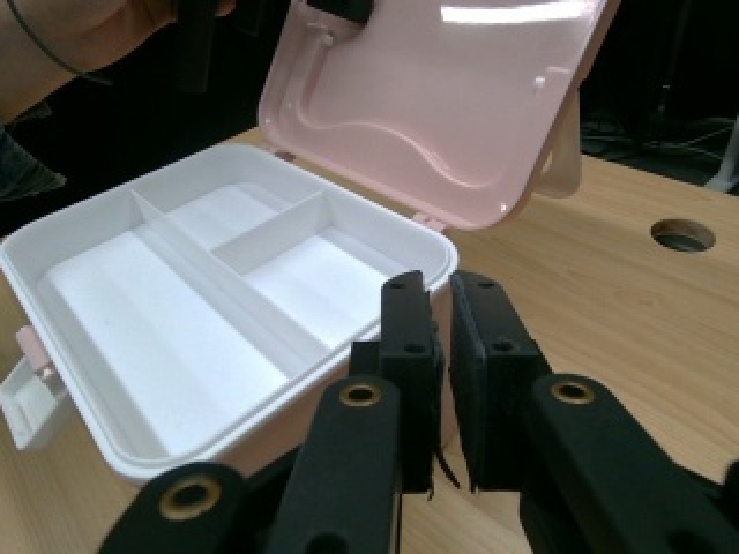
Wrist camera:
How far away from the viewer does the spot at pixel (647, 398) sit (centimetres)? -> 29.6 cm
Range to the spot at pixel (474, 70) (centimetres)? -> 27.2 cm
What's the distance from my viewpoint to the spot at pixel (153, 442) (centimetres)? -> 19.4 cm
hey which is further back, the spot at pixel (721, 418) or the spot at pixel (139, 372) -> The spot at pixel (721, 418)
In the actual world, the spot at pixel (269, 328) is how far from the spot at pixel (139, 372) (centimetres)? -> 5.9 cm
